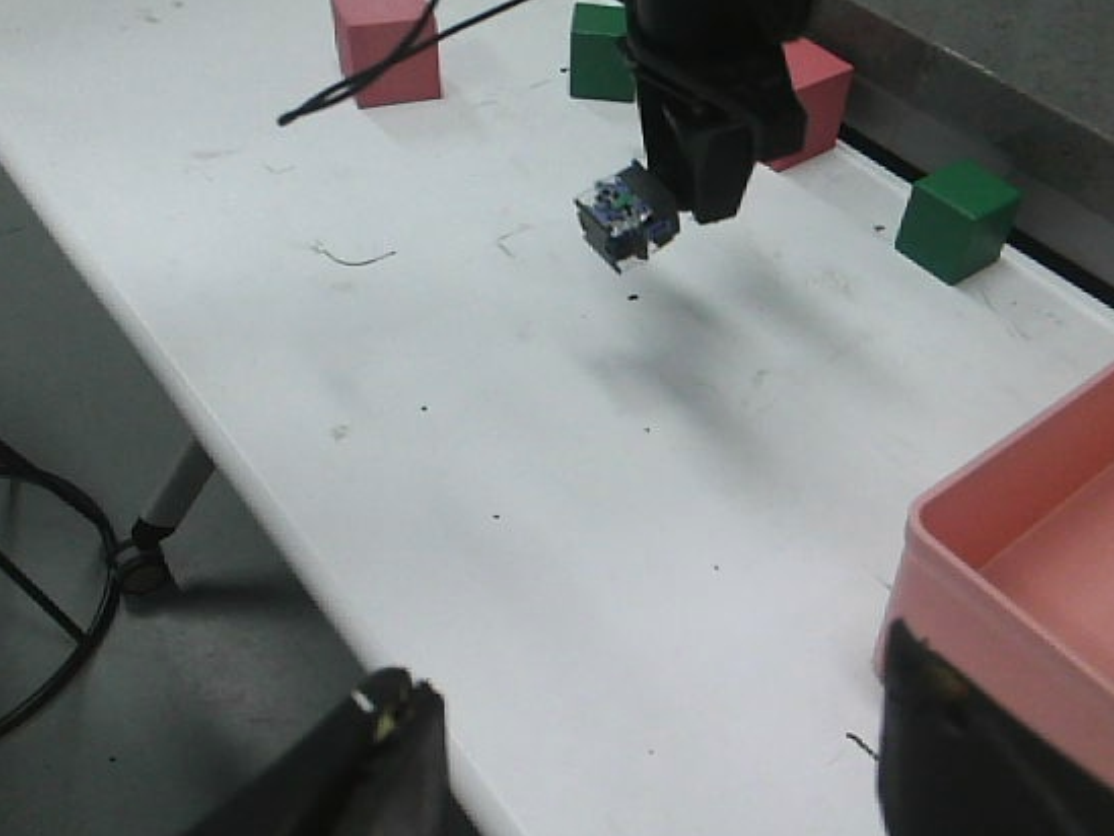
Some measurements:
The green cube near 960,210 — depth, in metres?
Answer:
0.595 metres
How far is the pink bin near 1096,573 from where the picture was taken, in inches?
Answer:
18.9 inches
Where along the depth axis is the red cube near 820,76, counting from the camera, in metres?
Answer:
0.662 metres
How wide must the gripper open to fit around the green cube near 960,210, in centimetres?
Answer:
6.3 centimetres
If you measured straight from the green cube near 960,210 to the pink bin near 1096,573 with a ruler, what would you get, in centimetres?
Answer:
23.4 centimetres
